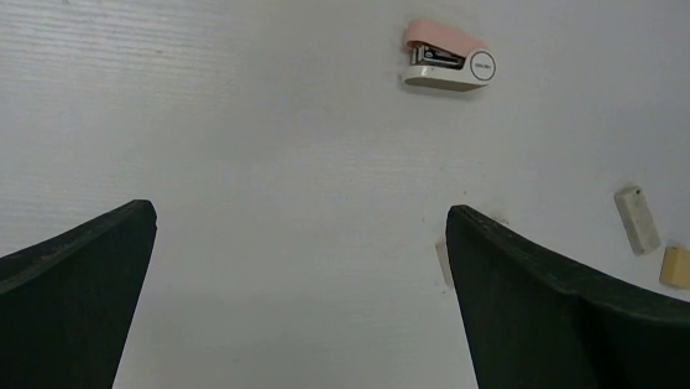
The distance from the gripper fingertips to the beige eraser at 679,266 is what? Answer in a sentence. The gap between the jaw tips and the beige eraser at 679,266 is about 16.2 in.
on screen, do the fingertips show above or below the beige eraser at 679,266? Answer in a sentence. In the picture, the fingertips are above the beige eraser at 679,266.
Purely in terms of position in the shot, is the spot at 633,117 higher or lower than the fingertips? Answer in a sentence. The spot at 633,117 is higher in the shot.
